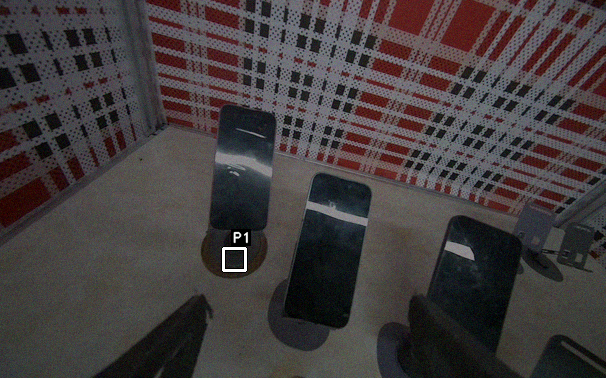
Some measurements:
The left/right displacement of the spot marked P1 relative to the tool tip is 10.0cm left.
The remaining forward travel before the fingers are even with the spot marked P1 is 16.6cm.
